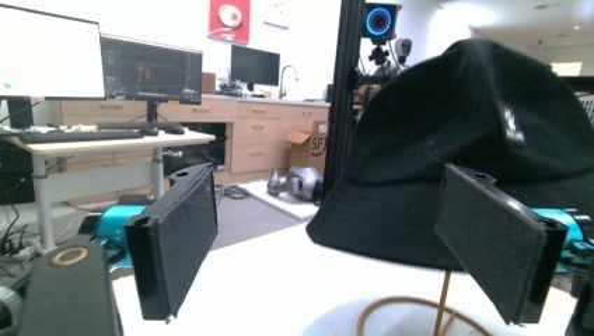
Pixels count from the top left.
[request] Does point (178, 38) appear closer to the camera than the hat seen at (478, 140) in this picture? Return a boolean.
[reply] false
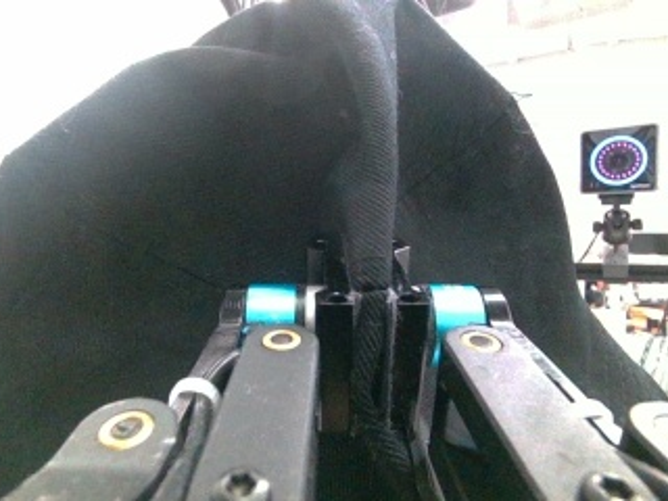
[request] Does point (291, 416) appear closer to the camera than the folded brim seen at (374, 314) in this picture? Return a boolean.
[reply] true
